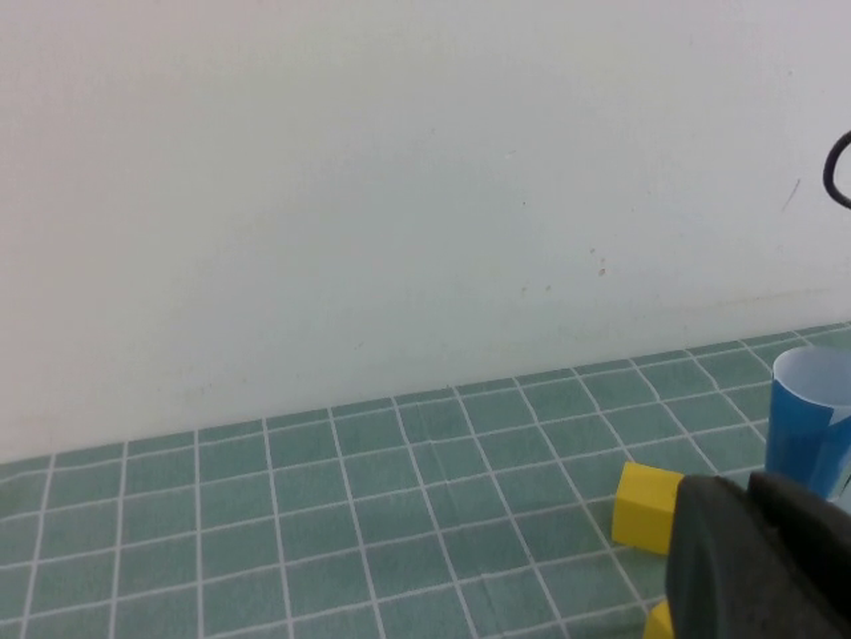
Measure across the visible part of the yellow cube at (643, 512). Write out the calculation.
Physical size ~ 5.3 cm
Edges: (637, 549), (652, 468)
Size in pixels = sqrt((652 - 637)**2 + (549 - 468)**2) = 82 px
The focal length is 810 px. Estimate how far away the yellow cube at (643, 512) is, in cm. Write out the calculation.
Depth = focal length * physical size / size in pixels = 810 * 5.3 / 82 = 52.4 cm
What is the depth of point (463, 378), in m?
0.701
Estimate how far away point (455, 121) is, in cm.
57.3
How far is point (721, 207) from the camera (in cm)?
67.3
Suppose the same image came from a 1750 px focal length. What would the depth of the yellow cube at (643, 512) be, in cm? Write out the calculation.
Depth = focal length * physical size / size in pixels = 1750 * 5.3 / 82 = 113.1 cm
